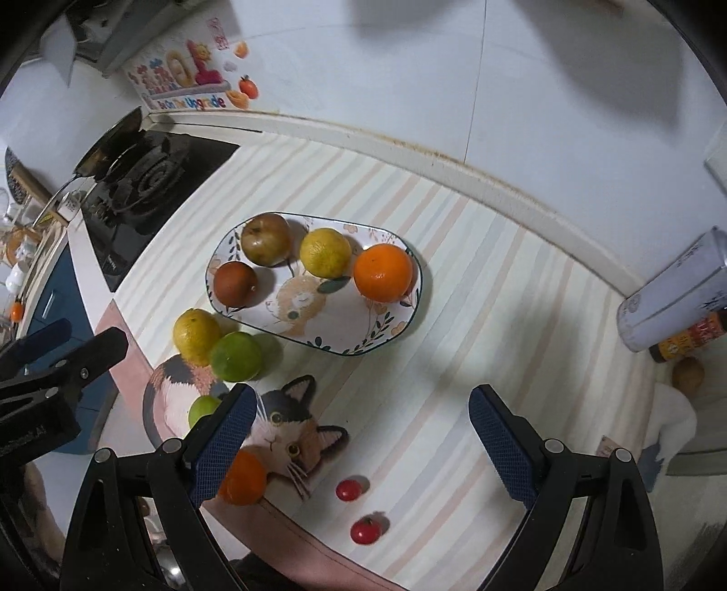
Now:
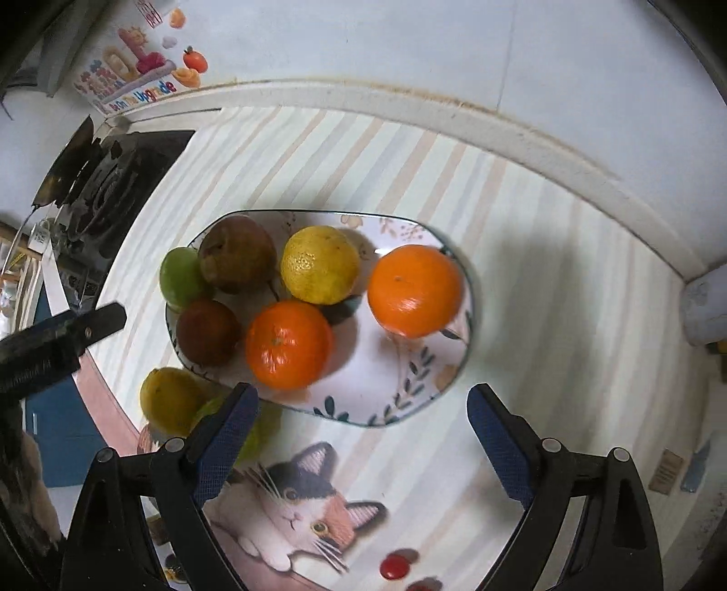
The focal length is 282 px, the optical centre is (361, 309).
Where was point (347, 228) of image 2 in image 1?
[347, 233]
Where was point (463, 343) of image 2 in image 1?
[412, 308]
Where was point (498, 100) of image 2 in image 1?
[465, 154]
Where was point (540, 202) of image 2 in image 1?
[490, 228]
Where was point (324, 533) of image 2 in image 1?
[296, 455]
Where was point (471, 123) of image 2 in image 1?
[445, 170]
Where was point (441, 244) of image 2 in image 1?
[406, 247]
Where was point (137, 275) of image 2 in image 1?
[176, 250]
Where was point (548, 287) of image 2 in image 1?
[485, 286]
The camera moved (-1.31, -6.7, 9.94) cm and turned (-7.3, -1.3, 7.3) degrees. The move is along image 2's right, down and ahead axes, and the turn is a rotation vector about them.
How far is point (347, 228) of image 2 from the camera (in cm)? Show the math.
Same point in image 1: (347, 233)
Lens distortion: small
Corrected for the turn = (347, 233) rotated by (7.3, 1.3, -7.3) degrees = (341, 195)
Shift in y = 195 - 228 = -33 px
Pixels from centre = 195 - 309 = -114 px
Depth = (focal length * move down - pixels from centre * move ahead) / shift = (282 * (-6.7) - (-114) * 9.94) / (-33) = (-1889.4 - (-1133.16)) / (-33) = -756.24 / (-33) = 22.9 cm
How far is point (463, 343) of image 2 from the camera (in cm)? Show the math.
Same point in image 1: (412, 308)
Lens distortion: small
Corrected for the turn = (412, 308) rotated by (7.3, 1.3, -7.3) degrees = (416, 265)
Shift in y = 265 - 343 = -78 px
Pixels from centre = 265 - 309 = -44 px
Depth = (focal length * move down - pixels from centre * move ahead) / shift = (282 * (-6.7) - (-44) * 9.94) / (-78) = (-1889.4 - (-437.36)) / (-78) = -1452.04 / (-78) = 18.6 cm
